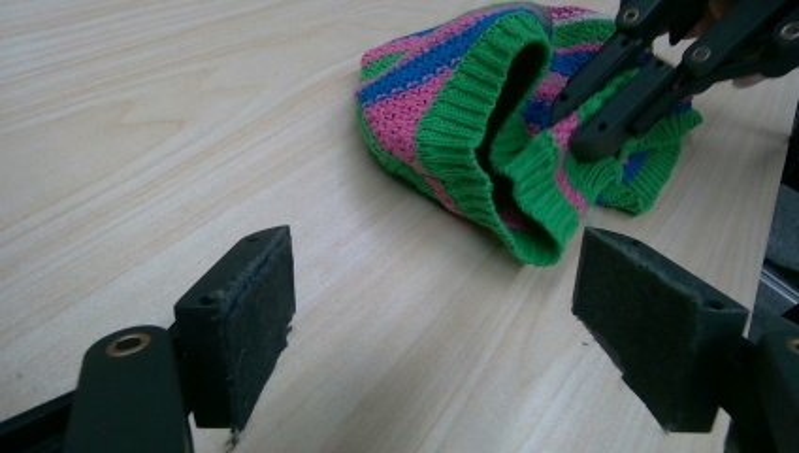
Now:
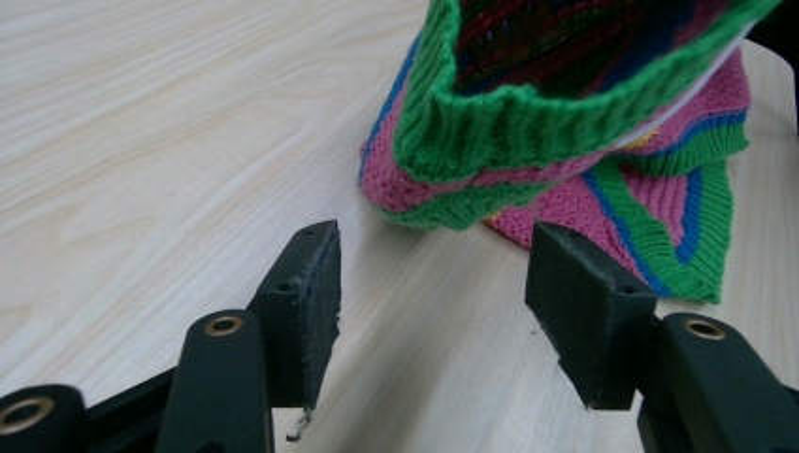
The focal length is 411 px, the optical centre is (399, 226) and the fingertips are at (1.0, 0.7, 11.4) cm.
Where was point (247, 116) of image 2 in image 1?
[333, 34]
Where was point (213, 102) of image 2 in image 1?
[308, 21]
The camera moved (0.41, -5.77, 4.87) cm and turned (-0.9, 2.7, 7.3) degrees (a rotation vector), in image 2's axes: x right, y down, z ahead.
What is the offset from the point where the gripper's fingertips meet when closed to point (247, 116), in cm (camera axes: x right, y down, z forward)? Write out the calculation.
Match in image 1: (333, 34)
Lens distortion: small
Corrected for the turn = (333, 34) rotated by (0.9, -2.7, -7.3) degrees = (288, 35)
Parallax in y = 35 - 116 = -81 px
Pixels from centre = 35 - 226 = -191 px
Depth = (focal length · move down - pixels from centre · move ahead) / parallax = (411 · (-5.77) - (-191) · 4.87) / (-81) = (-2371.47 - (-930.17)) / (-81) = -1441.3 / (-81) = 17.8 cm
Right of the camera = (x - centre x) · depth / focal length = (247 - 399) · 17.8 / 411 = -6.6 cm
Down from the camera = (y - centre y) · depth / focal length = (116 - 226) · 17.8 / 411 = -4.8 cm
Offset = (right, down, depth) - fingertips = (-6.6, -4.8, 17.8) - (1.0, 0.7, 11.4) = (-7.6, -5.5, 6.4) cm
Between the fingers? no
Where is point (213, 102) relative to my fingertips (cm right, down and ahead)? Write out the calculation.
Match in image 1: (308, 21)
Lens distortion: small
Corrected for the turn = (308, 21) rotated by (0.9, -2.7, -7.3) degrees = (260, 25)
Parallax in y = 25 - 102 = -77 px
Pixels from centre = 25 - 226 = -201 px
Depth = (focal length · move down - pixels from centre · move ahead) / parallax = (411 · (-5.77) - (-201) · 4.87) / (-77) = (-2371.47 - (-978.87)) / (-77) = -1392.6 / (-77) = 18.1 cm
Right of the camera = (x - centre x) · depth / focal length = (213 - 399) · 18.1 / 411 = -8.2 cm
Down from the camera = (y - centre y) · depth / focal length = (102 - 226) · 18.1 / 411 = -5.5 cm
Offset = (right, down, depth) - fingertips = (-8.2, -5.5, 18.1) - (1.0, 0.7, 11.4) = (-9.2, -6.2, 6.7) cm
Between the fingers? no
